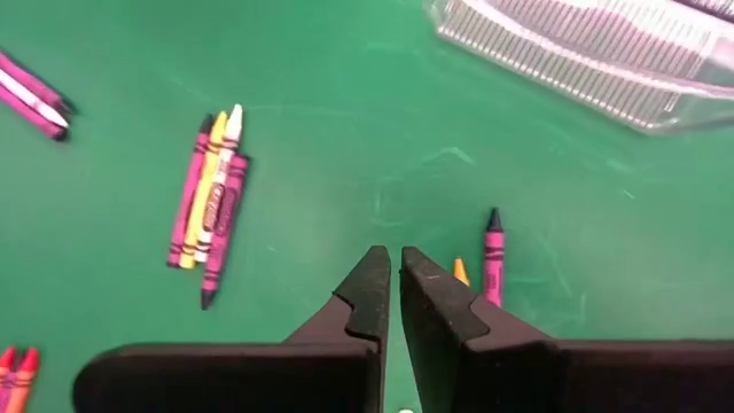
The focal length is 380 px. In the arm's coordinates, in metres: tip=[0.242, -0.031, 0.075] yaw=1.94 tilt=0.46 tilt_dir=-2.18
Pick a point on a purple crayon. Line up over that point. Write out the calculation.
Purple crayon: at (493, 255)
Spot straight below the gripper: (428, 243)
Error right in the picture ≈ 0.031 m
Error up in the picture ≈ -0.005 m
Picture right, in the arm's axes = (cos(yaw), sin(yaw)) = (cos(1.94), sin(1.94)) = (-0.361, 0.933)
Picture up, in the arm's axes = (-sin(yaw), cos(yaw)) = (-0.933, -0.361)
Move = error right · picture right + error up · picture up = 0.031 · (-0.361, 0.933) + (-0.005) · (-0.933, -0.361) = (-0.007, 0.031) m
New position = tip + move = (0.242, -0.031) + (-0.007, 0.031) = (0.235, 0.000) m
Distance to move = √((-0.007)² + 0.031²) = 0.032 m
Lined up already (within 0.02 m)? 0.032 ≥ 0.02, so no
